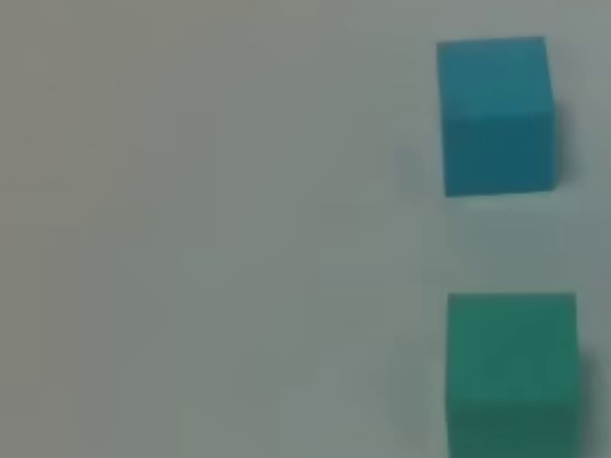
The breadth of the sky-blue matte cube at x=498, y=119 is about 40 millimeters.
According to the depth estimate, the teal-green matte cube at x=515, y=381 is 389 millimeters from the camera.
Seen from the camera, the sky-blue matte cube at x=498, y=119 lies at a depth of 457 millimeters.
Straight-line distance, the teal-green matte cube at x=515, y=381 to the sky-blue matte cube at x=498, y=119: 113 millimeters.
